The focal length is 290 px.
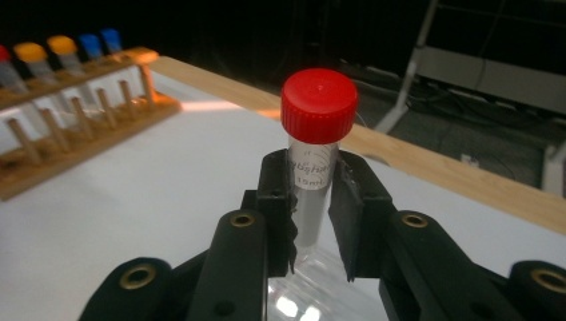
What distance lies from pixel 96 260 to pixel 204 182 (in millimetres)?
126

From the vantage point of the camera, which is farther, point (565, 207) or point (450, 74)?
point (450, 74)

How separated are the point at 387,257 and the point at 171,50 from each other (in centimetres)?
157.4

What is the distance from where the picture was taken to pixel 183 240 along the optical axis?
0.902 ft

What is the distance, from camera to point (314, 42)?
1646 mm

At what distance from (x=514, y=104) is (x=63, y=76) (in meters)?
2.167

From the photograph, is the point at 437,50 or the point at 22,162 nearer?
the point at 22,162

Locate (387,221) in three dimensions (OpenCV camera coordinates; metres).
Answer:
(0.027, 0.016, 0.074)

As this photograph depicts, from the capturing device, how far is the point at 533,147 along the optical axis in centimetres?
147.1

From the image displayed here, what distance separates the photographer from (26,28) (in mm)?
899

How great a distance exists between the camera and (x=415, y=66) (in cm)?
148.7

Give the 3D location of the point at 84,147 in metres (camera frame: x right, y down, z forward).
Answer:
(-0.240, -0.015, 0.351)

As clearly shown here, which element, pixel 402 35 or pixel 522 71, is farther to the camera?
pixel 402 35

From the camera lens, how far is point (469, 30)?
149.4cm

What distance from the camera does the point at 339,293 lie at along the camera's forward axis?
241mm

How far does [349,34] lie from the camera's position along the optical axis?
2006 mm

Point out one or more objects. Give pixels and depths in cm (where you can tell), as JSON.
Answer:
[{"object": "red cap", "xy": [318, 106], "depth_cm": 6.0}, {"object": "clear tube", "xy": [314, 194]}]
